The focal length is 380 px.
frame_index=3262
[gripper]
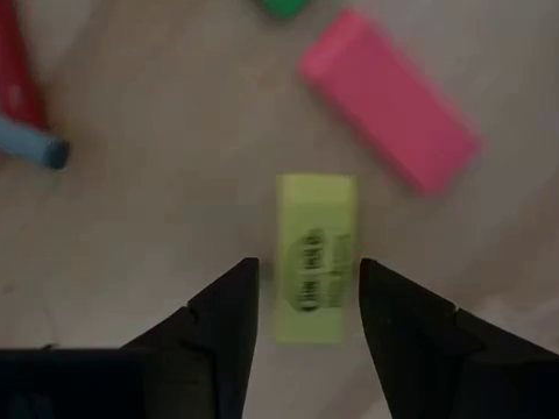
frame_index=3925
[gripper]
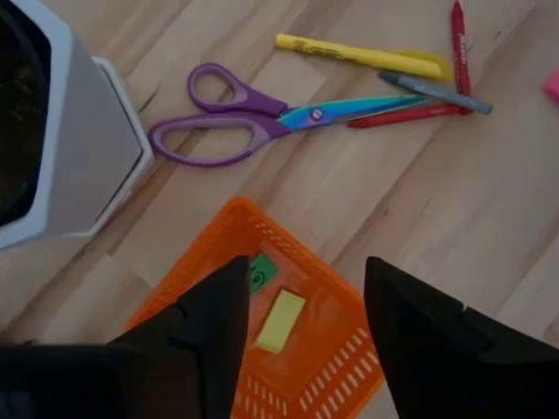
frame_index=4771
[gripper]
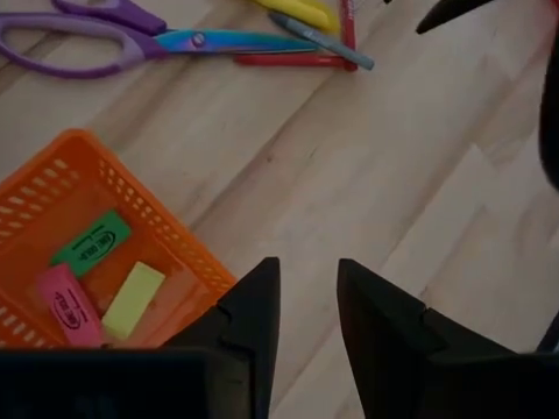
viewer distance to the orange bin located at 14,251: 22.1 cm
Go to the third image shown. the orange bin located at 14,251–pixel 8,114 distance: 8.3 cm
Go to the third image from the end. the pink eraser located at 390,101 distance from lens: 9.9 cm
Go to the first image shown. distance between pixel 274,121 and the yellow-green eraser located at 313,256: 4.0 cm
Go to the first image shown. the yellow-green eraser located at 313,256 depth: 11.1 cm
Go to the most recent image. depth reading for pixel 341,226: 30.1 cm
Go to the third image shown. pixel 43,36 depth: 23.1 cm
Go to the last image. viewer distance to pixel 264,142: 28.0 cm
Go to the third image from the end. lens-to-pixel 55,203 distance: 10.4 cm
